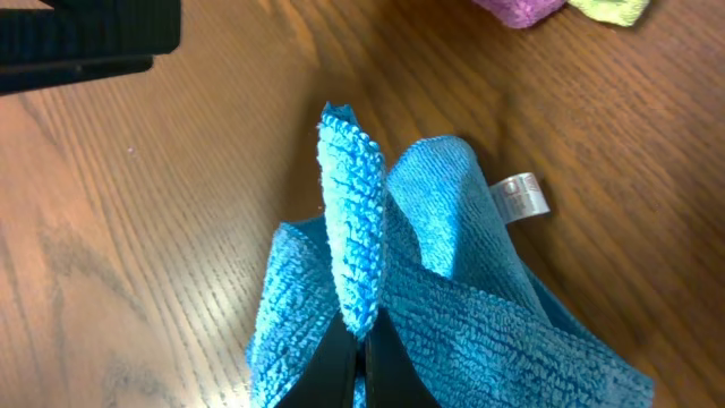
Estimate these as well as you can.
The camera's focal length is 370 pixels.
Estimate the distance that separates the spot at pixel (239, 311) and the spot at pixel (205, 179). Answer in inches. roughly 3.4 inches
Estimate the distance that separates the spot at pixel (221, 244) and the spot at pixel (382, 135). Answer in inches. roughly 4.7 inches
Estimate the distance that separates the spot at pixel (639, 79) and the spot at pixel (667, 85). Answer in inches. roughly 0.5 inches
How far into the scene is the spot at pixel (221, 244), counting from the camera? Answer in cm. Estimated at 22.6 centimetres.
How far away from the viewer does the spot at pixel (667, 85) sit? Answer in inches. 7.6 inches.
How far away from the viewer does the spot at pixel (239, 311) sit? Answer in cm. Roughly 21.5 centimetres.
